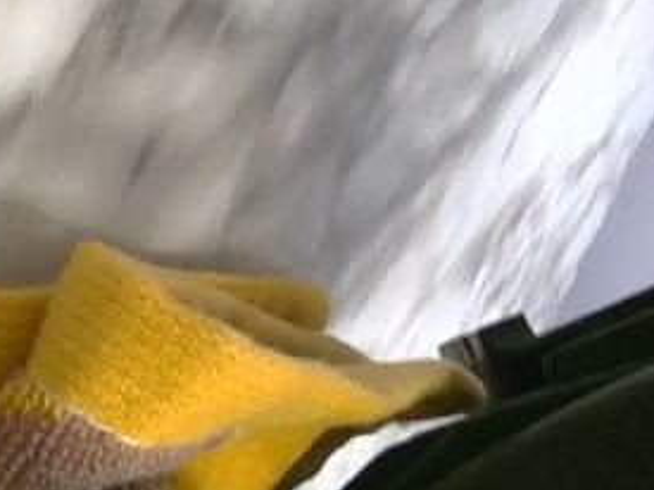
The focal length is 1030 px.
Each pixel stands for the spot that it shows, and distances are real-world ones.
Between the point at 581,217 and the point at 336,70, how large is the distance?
46.8 centimetres

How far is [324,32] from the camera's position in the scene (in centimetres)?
17.4

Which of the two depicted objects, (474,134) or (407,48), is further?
(474,134)

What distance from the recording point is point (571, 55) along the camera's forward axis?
1.216 ft

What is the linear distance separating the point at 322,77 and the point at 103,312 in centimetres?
8.4

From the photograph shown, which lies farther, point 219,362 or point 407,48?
point 407,48

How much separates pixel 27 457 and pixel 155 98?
50 mm

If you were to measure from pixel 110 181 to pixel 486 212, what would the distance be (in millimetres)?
252

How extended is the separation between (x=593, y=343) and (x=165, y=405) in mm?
76

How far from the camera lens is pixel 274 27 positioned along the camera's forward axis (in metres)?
0.155

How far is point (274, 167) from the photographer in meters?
0.180

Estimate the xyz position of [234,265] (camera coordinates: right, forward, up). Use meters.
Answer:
(-0.017, 0.182, -0.004)

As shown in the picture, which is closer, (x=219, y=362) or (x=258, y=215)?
(x=219, y=362)

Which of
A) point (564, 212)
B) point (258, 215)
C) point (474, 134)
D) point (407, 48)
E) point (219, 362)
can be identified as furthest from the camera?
point (564, 212)

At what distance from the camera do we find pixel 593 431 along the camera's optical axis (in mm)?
142

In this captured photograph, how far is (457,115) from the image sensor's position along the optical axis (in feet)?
0.897

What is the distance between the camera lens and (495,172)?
1.146 feet

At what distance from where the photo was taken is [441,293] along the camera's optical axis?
363 mm

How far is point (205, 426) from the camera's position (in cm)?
11.8

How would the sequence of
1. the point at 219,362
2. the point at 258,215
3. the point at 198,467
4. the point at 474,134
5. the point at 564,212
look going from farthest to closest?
the point at 564,212 → the point at 474,134 → the point at 258,215 → the point at 198,467 → the point at 219,362

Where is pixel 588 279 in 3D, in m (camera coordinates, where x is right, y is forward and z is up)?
(0.183, 0.800, -0.027)

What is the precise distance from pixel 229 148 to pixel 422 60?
0.078 m

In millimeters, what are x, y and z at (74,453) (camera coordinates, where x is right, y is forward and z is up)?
(-27, 107, -22)
